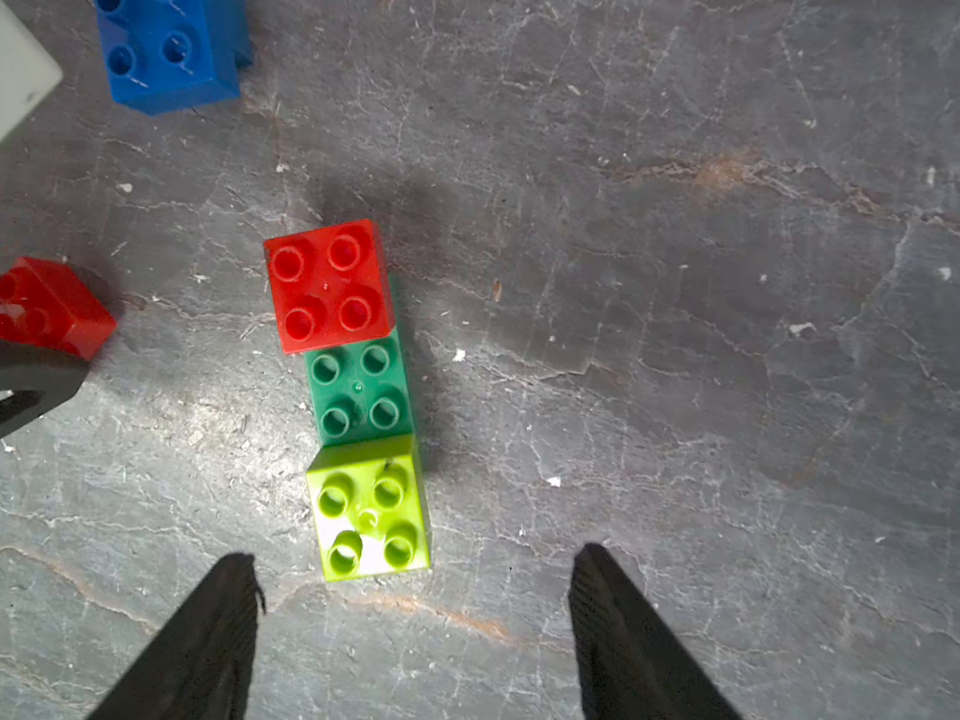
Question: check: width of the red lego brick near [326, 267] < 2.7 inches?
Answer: Yes

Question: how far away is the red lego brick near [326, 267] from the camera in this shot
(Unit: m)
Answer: The camera is 0.152 meters from the red lego brick near [326, 267].

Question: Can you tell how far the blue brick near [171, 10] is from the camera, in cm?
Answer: I'd estimate 14.9 centimeters.

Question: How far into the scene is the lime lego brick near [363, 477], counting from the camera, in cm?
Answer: Depth: 15.5 centimeters.

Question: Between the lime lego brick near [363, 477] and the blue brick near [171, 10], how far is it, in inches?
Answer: My estimate is 5.3 inches.

